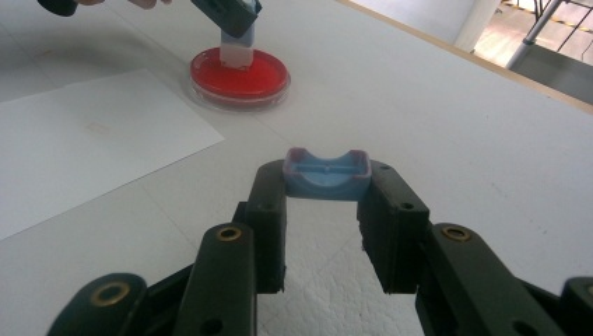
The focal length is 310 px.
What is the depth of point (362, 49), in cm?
34.1
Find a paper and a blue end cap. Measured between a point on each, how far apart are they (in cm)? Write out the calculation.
Paper: at (91, 133), depth ~ 18.3 cm
Blue end cap: at (319, 178), depth ~ 8.1 cm
Difference across the image ~ 13.2 cm
Depth difference = 18.3 - 8.1 = 10.2 cm
Straight-line distance = sqrt(difference across the image**2 + depth difference**2) = sqrt(13.2**2 + 10.2**2) = 16.7 cm
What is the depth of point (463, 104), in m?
0.289
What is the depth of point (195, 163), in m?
0.181
